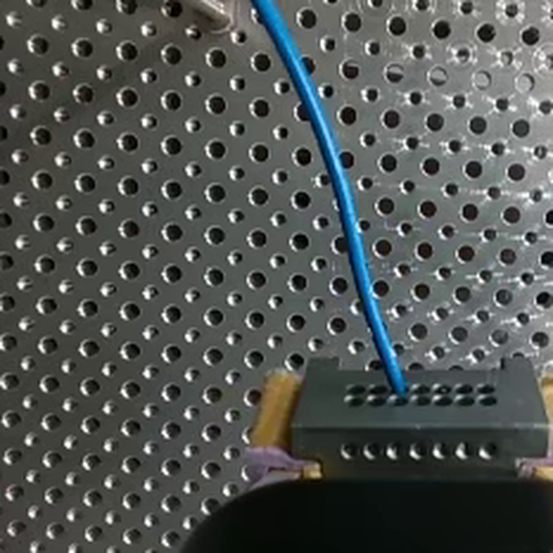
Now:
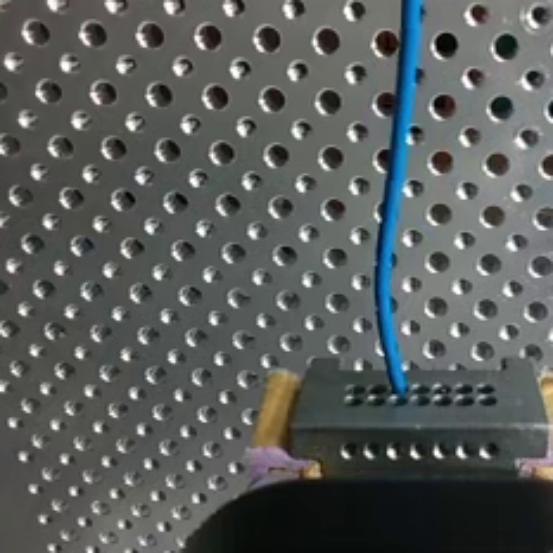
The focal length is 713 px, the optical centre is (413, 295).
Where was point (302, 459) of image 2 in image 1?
moved
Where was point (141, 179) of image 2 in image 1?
[32, 547]
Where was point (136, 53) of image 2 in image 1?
[40, 469]
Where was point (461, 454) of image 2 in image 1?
moved
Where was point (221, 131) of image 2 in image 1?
[94, 519]
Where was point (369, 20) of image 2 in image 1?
[200, 455]
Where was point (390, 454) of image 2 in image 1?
moved
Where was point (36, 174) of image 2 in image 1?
out of view
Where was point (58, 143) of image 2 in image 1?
out of view
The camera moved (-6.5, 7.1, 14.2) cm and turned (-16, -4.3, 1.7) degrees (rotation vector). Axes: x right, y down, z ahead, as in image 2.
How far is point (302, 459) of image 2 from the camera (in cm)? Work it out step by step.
In image 1: it moved, so can't triangulate
Depth by eye ~ 11.9 cm
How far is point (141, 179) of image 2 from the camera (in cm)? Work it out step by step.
In image 1: (32, 547)
Lens distortion: small
With the camera's turn undone = (32, 547) rotated by (16, 4.3, -1.7) degrees = (121, 343)
Shift in y = 343 - 179 = 164 px
Pixels from centre = 343 - 295 = 48 px
Depth = (focal length * move down - pixels from centre * move ahead) / shift = (713 * 7.1 - 48 * 14.2) / 164 = (5062.3 - 681.6) / 164 = 4380.7 / 164 = 26.7 cm
